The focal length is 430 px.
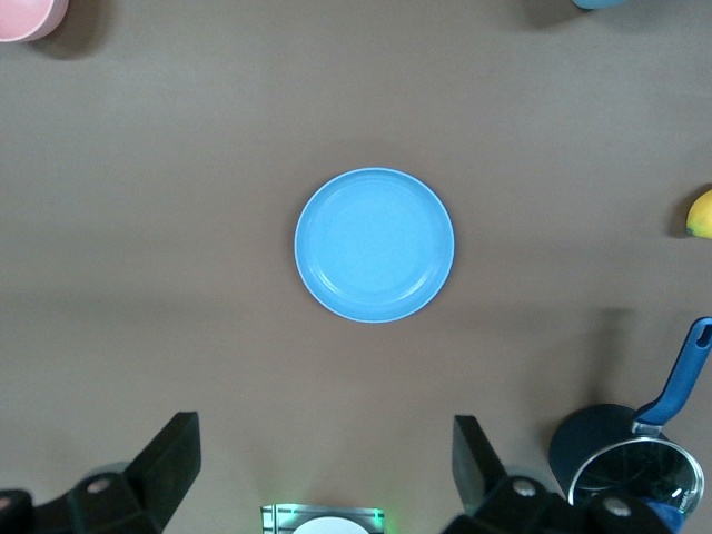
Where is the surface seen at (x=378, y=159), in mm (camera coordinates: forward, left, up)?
(531, -25, 135)

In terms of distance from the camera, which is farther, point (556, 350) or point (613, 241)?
point (556, 350)

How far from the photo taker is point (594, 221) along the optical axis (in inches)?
21.55

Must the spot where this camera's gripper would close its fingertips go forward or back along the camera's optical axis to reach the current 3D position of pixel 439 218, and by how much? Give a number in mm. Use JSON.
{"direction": "forward", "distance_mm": 370}

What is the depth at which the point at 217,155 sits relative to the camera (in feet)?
1.75

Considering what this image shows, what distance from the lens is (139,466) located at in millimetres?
115

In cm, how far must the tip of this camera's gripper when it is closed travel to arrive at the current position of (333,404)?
49.0

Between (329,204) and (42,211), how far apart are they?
1.241 feet

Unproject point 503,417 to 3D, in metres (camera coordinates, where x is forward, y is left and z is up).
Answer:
(0.633, -0.214, -0.220)

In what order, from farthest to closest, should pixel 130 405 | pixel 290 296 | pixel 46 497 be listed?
pixel 46 497 → pixel 130 405 → pixel 290 296

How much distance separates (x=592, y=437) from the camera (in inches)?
22.42

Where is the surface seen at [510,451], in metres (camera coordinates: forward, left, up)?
(0.651, -0.230, -0.278)

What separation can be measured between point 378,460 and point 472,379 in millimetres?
193

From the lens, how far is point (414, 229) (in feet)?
1.79

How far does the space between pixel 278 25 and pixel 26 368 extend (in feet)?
1.96

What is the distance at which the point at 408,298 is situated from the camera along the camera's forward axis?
0.57m

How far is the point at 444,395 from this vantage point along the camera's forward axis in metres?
0.62

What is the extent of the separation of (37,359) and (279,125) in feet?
1.62

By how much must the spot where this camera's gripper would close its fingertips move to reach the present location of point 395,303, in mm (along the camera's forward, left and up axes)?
(407, -59, 14)

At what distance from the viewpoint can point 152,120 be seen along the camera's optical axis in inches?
20.59

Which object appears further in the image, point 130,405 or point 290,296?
point 130,405

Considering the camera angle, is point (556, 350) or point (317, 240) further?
point (556, 350)

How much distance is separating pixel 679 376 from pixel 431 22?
1.651ft

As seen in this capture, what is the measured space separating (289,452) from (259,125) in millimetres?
477

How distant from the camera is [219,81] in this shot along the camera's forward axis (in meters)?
0.51

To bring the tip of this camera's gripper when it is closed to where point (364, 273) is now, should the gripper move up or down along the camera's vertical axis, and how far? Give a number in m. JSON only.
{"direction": "up", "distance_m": 0.054}

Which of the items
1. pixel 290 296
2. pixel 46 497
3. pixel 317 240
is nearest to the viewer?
pixel 317 240
